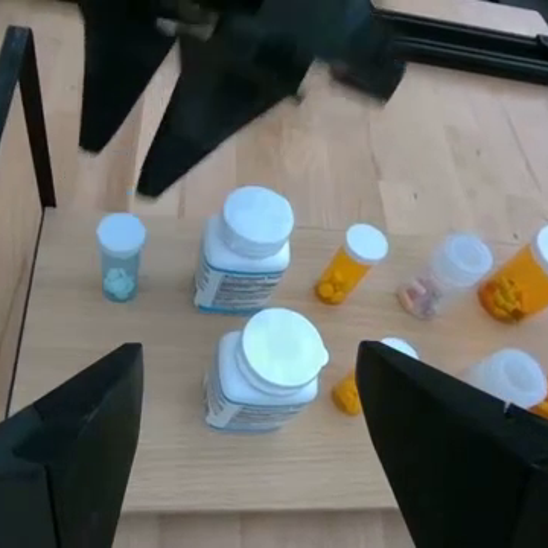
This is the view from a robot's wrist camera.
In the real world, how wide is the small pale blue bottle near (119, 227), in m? 0.021 m
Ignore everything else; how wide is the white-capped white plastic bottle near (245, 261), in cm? 5.0 cm
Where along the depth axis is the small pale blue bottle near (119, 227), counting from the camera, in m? 0.272 m
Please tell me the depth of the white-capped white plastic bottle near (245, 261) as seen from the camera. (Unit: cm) 27.1 cm
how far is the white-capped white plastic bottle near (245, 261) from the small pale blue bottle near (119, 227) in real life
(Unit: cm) 7.2 cm
